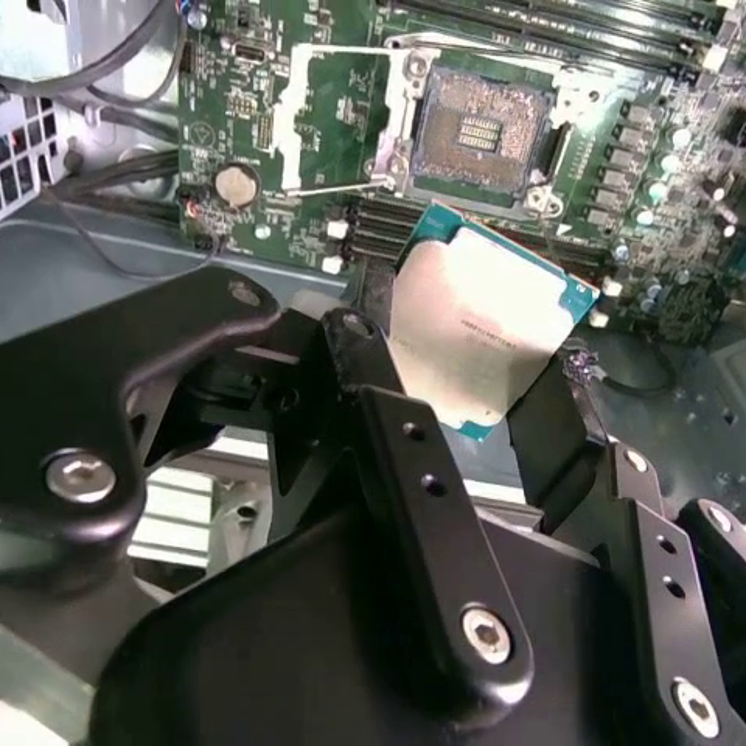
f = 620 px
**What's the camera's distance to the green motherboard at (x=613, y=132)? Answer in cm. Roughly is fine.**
29 cm

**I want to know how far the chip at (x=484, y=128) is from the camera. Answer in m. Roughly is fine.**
0.29 m

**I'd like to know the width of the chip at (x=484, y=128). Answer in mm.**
59 mm

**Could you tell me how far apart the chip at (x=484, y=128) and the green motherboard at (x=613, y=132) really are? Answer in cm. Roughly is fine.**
6 cm

